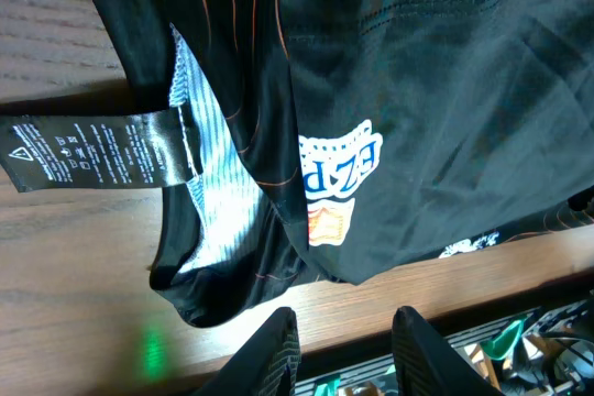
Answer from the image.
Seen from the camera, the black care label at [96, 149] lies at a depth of 112 millimetres.
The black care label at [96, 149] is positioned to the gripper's left.
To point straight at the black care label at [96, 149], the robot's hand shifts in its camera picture up.
